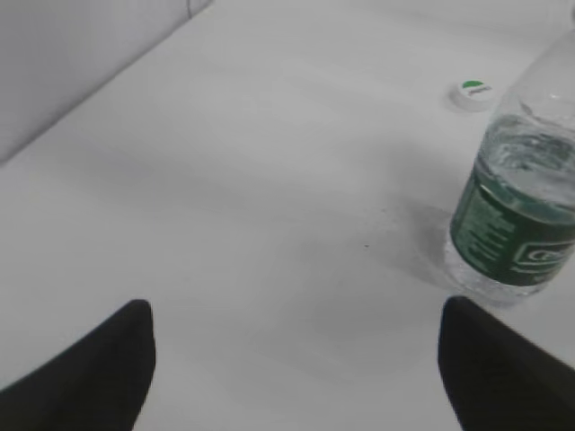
> my fingertips and the bottle seen at (509,242), less than 10 cm apart? Answer yes or no.
no
